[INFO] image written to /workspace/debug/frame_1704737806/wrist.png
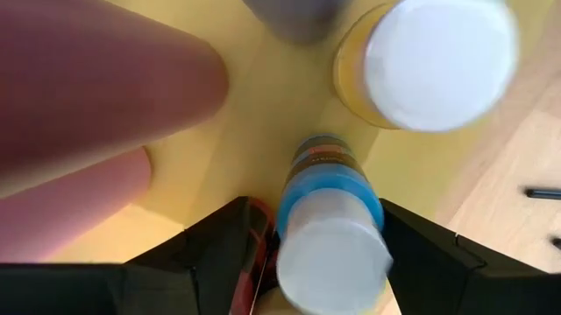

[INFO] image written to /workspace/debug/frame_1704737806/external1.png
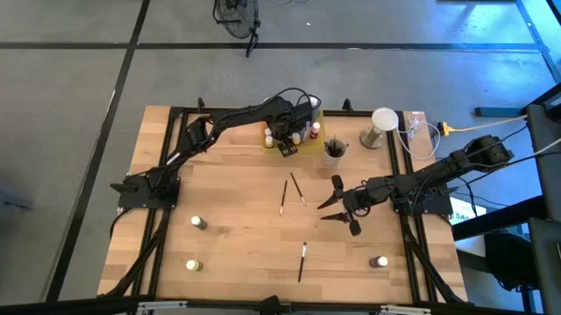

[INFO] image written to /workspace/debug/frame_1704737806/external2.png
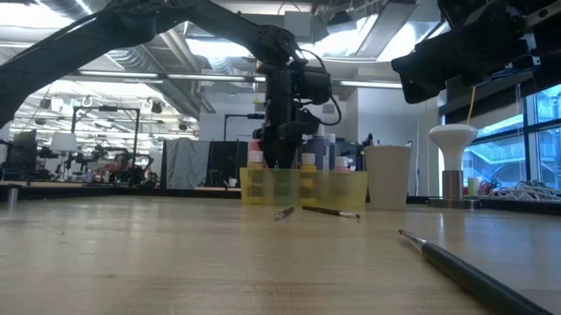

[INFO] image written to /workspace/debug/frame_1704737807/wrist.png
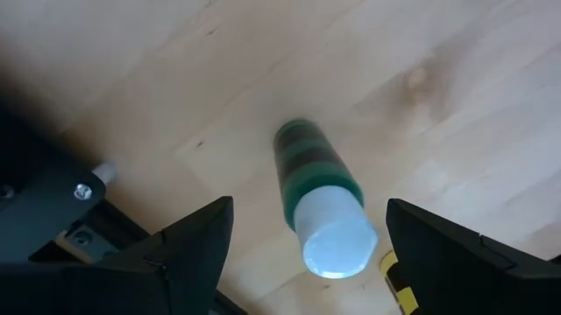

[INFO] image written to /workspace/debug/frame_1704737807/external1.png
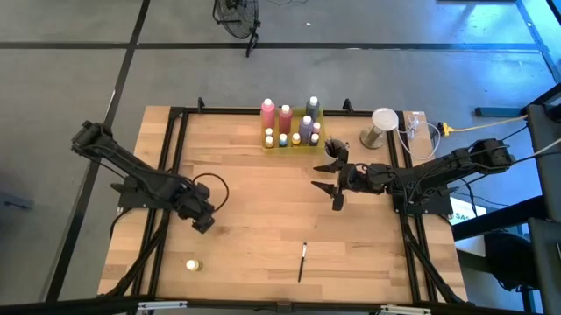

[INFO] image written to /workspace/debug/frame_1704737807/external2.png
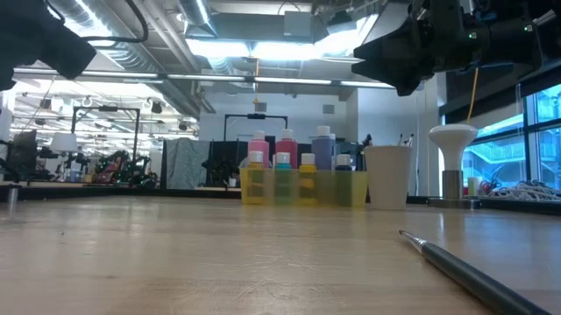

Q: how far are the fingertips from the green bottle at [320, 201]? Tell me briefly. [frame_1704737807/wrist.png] About 0.9 cm.
